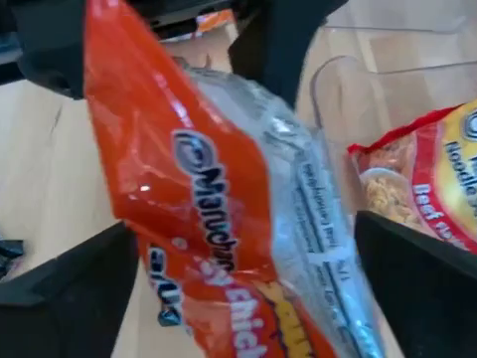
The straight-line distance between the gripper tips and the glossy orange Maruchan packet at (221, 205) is 3.1 cm.
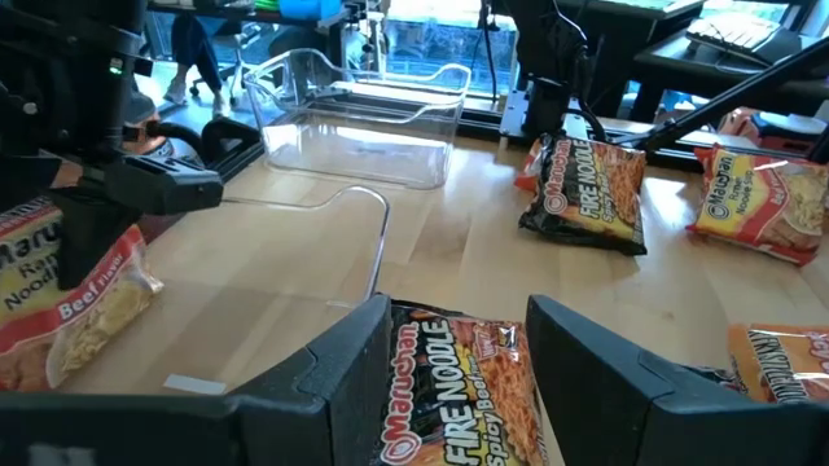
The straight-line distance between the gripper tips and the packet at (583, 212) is 35.8 cm.
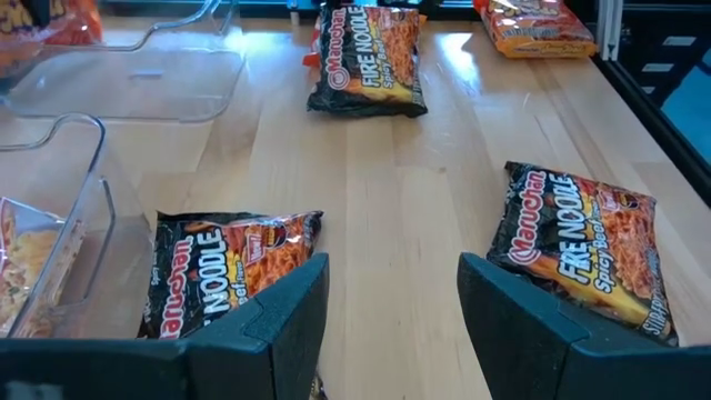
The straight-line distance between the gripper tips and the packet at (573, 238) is 21.1 cm.
